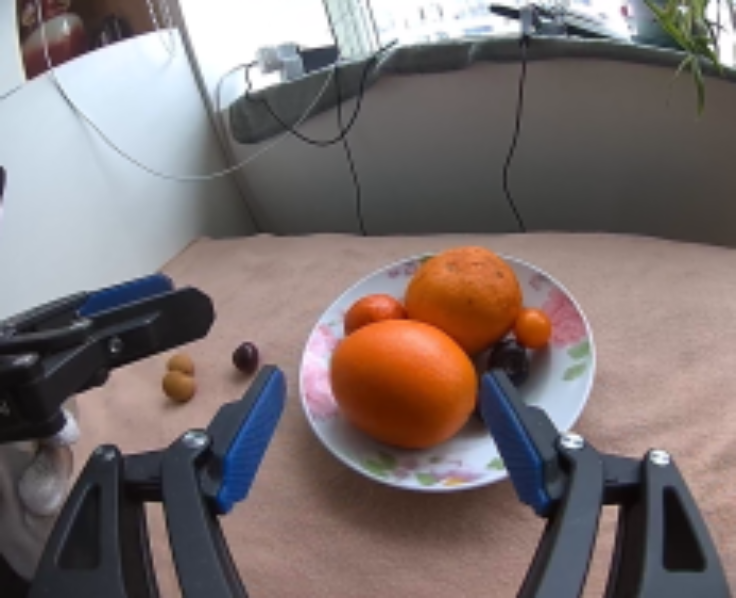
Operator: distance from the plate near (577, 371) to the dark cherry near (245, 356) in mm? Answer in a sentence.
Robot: Measured point to point, the plate near (577, 371) and the dark cherry near (245, 356) are 231 millimetres apart.
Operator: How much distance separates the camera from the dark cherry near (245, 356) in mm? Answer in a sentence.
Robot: The z-distance from the camera to the dark cherry near (245, 356) is 251 millimetres.
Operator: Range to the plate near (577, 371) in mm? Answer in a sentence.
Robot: The camera sees the plate near (577, 371) at a depth of 152 millimetres.
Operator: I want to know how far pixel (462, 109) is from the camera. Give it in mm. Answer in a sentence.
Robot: The camera is separated from pixel (462, 109) by 352 millimetres.
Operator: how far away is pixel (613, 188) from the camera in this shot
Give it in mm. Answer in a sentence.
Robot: In camera coordinates, pixel (613, 188) has a depth of 329 millimetres.
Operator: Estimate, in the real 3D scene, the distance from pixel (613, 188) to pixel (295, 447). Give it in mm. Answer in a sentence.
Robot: Going straight from pixel (613, 188) to pixel (295, 447) covers 453 millimetres.
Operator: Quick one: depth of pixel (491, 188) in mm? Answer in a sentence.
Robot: In this image, the depth of pixel (491, 188) is roughly 404 millimetres.
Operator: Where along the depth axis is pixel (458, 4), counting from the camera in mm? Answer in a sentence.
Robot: The depth of pixel (458, 4) is 769 millimetres.
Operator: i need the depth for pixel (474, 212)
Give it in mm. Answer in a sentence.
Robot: The camera's distance to pixel (474, 212) comes out to 437 millimetres.
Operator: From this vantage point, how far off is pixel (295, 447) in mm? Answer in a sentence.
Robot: Pixel (295, 447) lies at roughly 194 millimetres from the camera.
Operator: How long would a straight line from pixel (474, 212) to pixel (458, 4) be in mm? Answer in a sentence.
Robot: In the real scene, pixel (474, 212) and pixel (458, 4) are separated by 945 millimetres, point to point.
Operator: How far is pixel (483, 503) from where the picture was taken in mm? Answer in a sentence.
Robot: The camera is separated from pixel (483, 503) by 138 millimetres.
